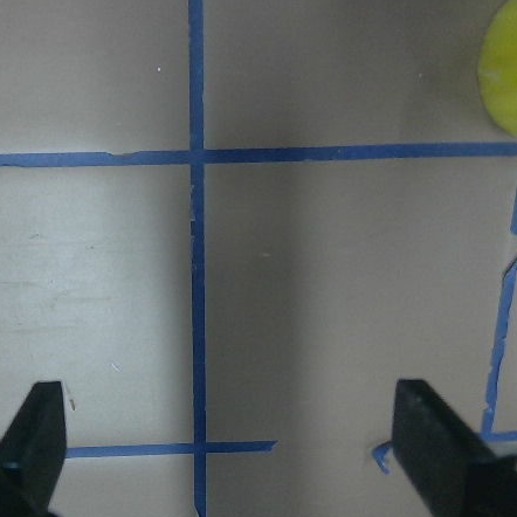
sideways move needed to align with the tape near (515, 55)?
right by 7.3 inches
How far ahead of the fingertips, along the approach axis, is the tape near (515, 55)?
approx. 8.3 inches
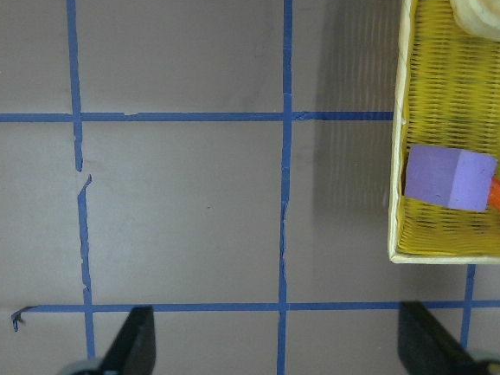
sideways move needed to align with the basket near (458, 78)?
right by 9.0 inches
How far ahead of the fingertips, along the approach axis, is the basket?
approx. 12.3 inches
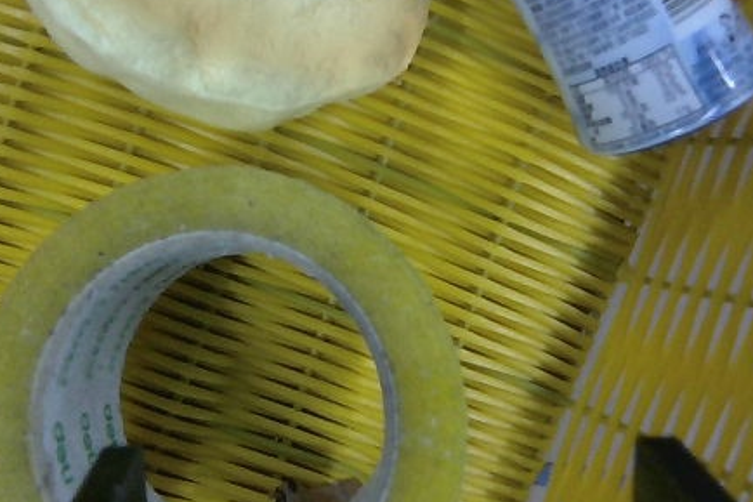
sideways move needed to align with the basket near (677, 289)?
right by 3.3 inches
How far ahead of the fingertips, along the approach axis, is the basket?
approx. 2.6 inches
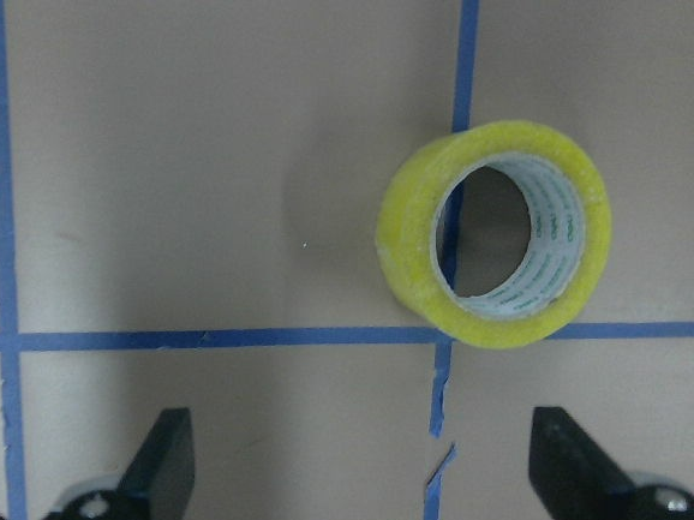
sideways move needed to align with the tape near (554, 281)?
right by 4.2 inches
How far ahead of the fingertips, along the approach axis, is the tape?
approx. 5.6 inches
